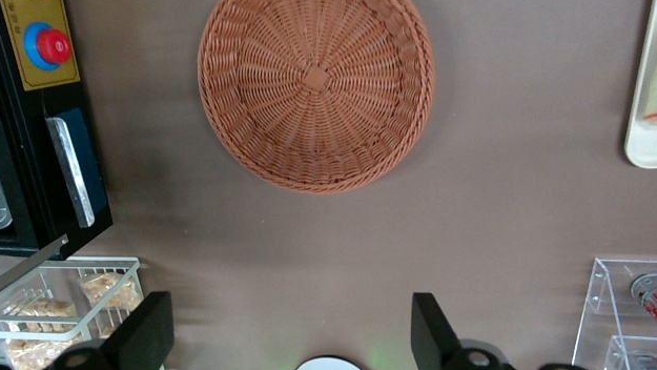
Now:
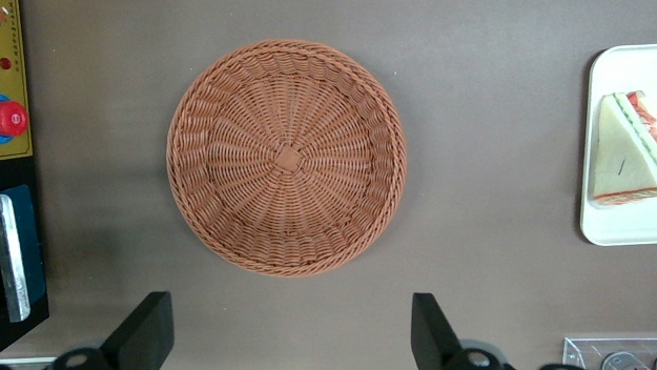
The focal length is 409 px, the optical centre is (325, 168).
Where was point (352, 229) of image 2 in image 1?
[380, 149]
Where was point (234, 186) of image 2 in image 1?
[265, 107]
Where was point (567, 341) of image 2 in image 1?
[596, 261]
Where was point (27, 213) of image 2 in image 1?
[82, 134]
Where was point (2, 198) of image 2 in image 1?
[58, 121]
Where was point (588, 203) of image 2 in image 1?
[636, 123]
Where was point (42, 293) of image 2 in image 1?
[104, 204]
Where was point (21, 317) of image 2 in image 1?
[88, 224]
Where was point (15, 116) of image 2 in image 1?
[58, 43]
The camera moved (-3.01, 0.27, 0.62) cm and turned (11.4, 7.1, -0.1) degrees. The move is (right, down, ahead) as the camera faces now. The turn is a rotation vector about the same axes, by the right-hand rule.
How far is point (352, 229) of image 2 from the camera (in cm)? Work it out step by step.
Same point in image 1: (380, 149)
Lens distortion: small
Without the rotation = (380, 149) rotated by (-11.4, -7.1, 0.1) degrees = (329, 231)
Parallax in x = 329 - 352 = -23 px
Pixels from centre = 329 - 325 = 4 px
Depth = (focal length * move right - pixels from centre * move ahead) / parallax = (409 * (-3.01) - 4 * 0.62) / (-23) = (-1231.09 - 2.48) / (-23) = -1233.57 / (-23) = 53.6 cm
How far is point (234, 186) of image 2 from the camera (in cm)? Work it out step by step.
Same point in image 1: (265, 107)
Lens distortion: small
Without the rotation = (265, 107) rotated by (-11.4, -7.1, 0.1) degrees = (213, 188)
Parallax in x = 213 - 234 = -21 px
Pixels from centre = 213 - 325 = -112 px
Depth = (focal length * move right - pixels from centre * move ahead) / parallax = (409 * (-3.01) - (-112) * 0.62) / (-21) = (-1231.09 - (-69.44)) / (-21) = -1161.65 / (-21) = 55.3 cm
